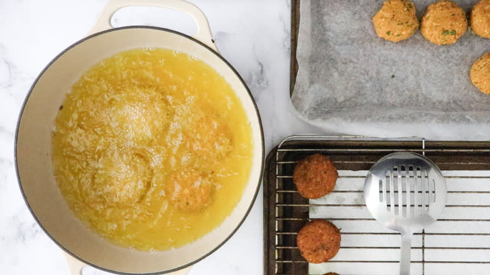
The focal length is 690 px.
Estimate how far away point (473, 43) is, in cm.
84.8
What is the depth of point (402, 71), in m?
0.848
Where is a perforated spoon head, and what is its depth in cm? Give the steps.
Position in the image: (405, 191)
Opposite edges: (367, 176), (443, 207)
Apparent size = sqrt((443 - 367)^2 + (207 - 176)^2) = 82 px
Physical size ≈ 9.7 cm
Distance = focal length * physical size / apparent size = 690 * 9.7 / 82 = 81.6 cm
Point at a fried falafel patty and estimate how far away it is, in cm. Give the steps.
Position in the image: (191, 190)
Opposite edges: (169, 184), (212, 196)
Apparent size = sqrt((212 - 169)^2 + (196 - 184)^2) = 45 px
Physical size ≈ 5.1 cm
Distance = focal length * physical size / apparent size = 690 * 5.1 / 45 = 78.2 cm
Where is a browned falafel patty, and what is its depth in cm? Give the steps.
Position in the image: (315, 176)
Opposite edges: (299, 193), (330, 160)
Apparent size = sqrt((330 - 299)^2 + (193 - 160)^2) = 45 px
Physical size ≈ 5.2 cm
Distance = focal length * physical size / apparent size = 690 * 5.2 / 45 = 79.7 cm
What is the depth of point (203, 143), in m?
0.798
